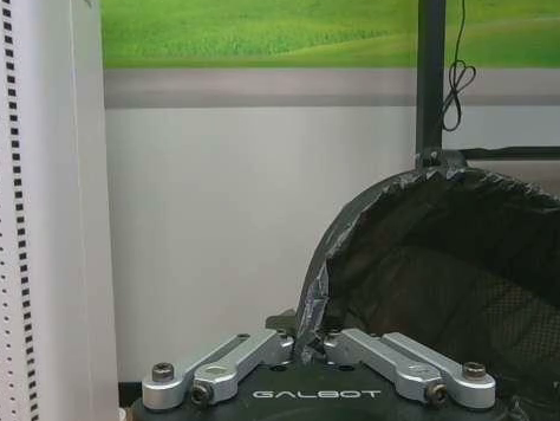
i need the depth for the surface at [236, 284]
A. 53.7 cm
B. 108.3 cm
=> B.
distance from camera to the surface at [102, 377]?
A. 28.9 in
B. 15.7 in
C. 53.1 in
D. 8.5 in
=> A.
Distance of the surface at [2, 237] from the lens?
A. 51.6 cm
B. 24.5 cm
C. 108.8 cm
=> A.
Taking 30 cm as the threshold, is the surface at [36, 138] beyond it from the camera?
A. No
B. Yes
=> B.
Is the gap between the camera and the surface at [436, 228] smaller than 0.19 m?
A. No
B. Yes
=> A.
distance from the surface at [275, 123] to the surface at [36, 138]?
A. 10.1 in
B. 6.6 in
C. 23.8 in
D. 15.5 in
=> C.
